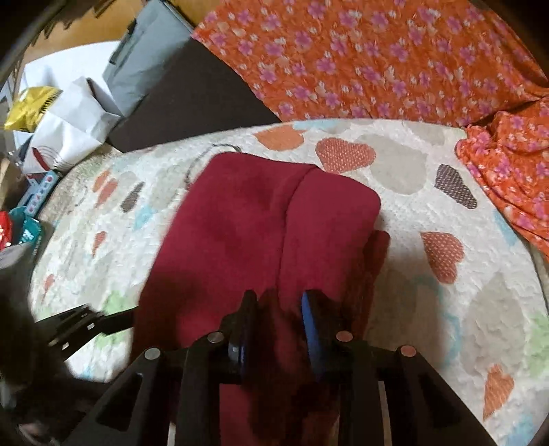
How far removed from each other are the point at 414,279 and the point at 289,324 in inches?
5.29

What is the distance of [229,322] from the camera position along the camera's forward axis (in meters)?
0.090

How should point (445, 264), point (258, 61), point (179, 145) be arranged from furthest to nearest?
point (179, 145) > point (258, 61) > point (445, 264)

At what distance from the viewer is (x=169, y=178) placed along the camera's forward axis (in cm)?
33.6

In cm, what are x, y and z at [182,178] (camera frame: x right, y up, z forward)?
(-16.0, 11.1, 32.4)

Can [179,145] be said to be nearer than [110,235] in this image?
No

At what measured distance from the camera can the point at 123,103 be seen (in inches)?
16.29

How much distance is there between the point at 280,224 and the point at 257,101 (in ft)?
1.123

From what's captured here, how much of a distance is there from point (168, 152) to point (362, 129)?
0.406 metres

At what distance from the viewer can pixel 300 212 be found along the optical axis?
15.8 cm

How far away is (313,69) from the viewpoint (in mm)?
278

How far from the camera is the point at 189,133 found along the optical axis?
455mm

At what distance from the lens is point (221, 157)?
216 mm

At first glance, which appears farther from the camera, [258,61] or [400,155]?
[258,61]

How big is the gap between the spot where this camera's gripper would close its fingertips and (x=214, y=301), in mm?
49

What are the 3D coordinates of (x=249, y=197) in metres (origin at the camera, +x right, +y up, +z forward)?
(-0.023, 0.040, 0.181)

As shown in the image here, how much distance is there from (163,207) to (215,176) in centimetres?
15.0

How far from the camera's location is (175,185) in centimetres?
31.9

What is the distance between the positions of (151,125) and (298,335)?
24.89 inches

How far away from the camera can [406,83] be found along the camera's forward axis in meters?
0.240

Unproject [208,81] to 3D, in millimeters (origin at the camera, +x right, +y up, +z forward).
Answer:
(-144, 342, 336)

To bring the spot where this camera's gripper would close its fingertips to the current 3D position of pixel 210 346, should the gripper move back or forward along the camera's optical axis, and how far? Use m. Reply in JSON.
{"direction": "back", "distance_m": 0.057}

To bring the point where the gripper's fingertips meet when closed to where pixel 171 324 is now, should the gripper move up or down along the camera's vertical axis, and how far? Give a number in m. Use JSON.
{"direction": "down", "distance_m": 0.026}

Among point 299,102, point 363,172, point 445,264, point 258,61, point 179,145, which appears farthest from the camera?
point 179,145

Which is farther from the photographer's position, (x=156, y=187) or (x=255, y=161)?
(x=156, y=187)

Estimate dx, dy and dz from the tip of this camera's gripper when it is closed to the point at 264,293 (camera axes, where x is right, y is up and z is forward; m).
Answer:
(-0.009, 0.003, 0.009)
